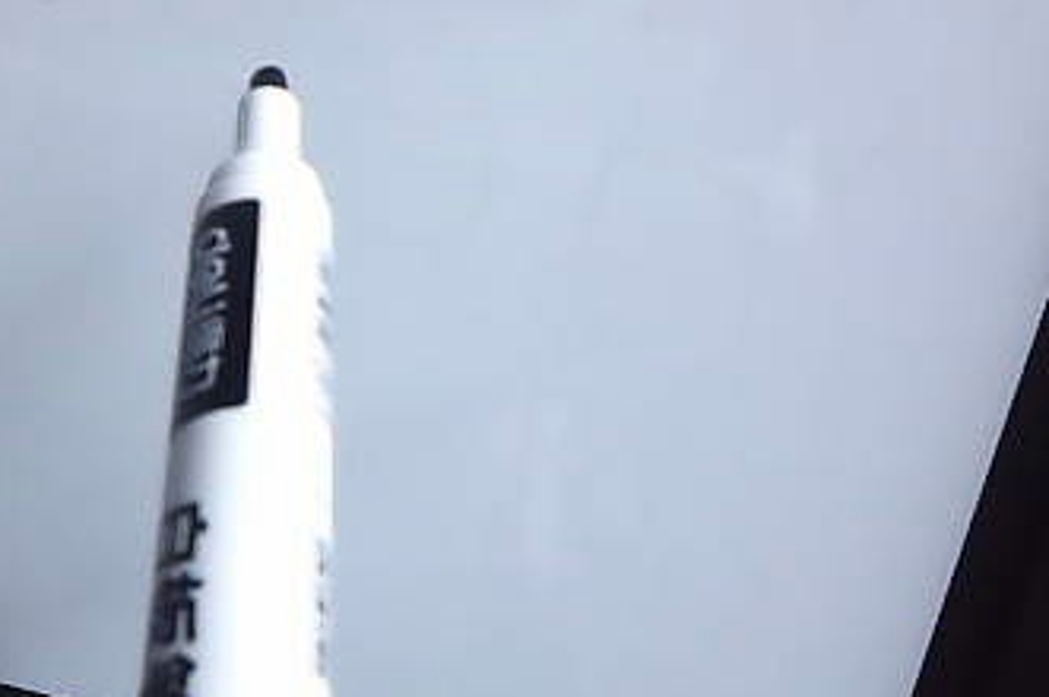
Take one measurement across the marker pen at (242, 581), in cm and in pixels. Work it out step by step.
Physical size ≈ 1.3 cm
Opposite edges: (155, 571), (322, 591)
Size in pixels = √((322 - 155)² + (591 - 571)²) = 168 px
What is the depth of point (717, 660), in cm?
46.6
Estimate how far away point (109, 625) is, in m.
0.52
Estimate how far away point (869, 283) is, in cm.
40.5
